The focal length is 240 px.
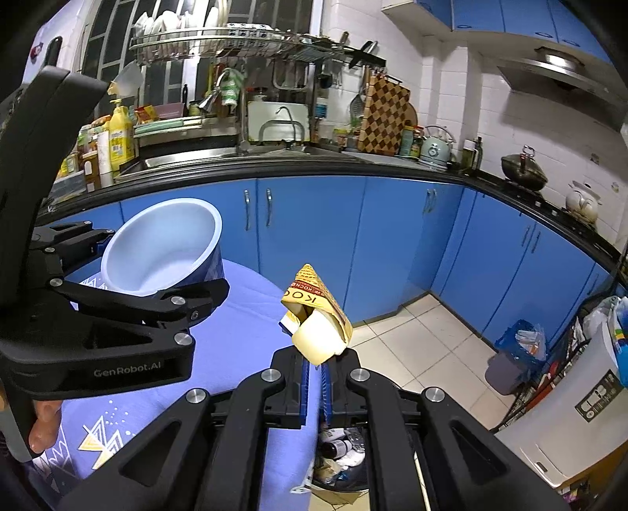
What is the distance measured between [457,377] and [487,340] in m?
0.375

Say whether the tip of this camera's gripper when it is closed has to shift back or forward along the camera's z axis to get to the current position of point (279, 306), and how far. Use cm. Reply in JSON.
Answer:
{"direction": "forward", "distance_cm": 28.1}

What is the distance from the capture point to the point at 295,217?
2.358 ft

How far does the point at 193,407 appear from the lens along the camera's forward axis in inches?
2.18

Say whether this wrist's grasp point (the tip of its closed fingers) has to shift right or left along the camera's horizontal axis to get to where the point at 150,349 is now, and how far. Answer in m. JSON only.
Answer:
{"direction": "left", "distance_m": 0.056}

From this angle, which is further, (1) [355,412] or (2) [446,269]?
(2) [446,269]

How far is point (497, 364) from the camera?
84.4 centimetres

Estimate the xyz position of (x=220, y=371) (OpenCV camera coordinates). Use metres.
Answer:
(-0.125, 0.140, 0.286)

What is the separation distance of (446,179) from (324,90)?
2.461ft

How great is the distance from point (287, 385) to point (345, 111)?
54.45 inches

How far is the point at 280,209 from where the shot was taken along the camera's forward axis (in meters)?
0.679

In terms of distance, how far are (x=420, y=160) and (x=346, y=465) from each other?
1.564m

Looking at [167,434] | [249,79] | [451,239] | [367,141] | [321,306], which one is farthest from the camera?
[451,239]

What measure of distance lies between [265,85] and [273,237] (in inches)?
31.42

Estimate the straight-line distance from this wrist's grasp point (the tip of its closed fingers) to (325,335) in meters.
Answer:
0.038

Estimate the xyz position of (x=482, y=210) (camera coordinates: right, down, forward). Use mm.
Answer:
(875, -291, 1003)

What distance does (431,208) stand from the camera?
0.973m

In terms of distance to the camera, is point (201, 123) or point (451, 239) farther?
point (451, 239)

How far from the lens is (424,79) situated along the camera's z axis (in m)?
1.169

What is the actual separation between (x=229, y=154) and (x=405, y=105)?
99.5 centimetres

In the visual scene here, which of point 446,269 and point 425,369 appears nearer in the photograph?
point 425,369

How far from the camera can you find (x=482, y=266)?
1.068 metres

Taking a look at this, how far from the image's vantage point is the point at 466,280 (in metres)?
1.181

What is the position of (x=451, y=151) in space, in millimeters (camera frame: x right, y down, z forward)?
(885, -746, 1238)

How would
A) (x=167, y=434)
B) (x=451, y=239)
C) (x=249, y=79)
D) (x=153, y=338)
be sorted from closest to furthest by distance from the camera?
(x=167, y=434)
(x=153, y=338)
(x=249, y=79)
(x=451, y=239)

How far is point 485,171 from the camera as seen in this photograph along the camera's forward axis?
4.326ft

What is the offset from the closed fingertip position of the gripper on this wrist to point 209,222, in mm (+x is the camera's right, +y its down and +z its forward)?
(-70, -66, 18)
